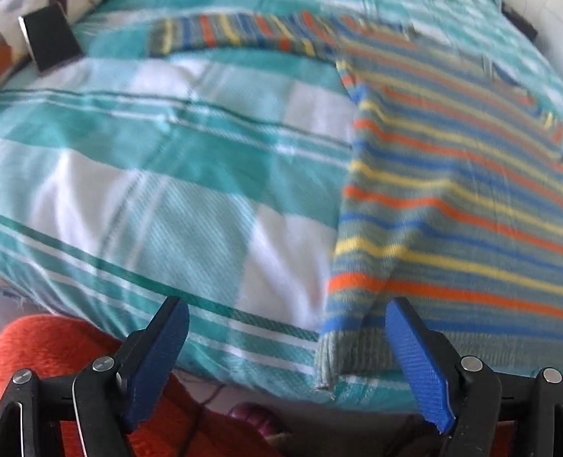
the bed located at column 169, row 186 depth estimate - 20.7 cm
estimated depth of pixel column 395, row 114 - 29.6 cm
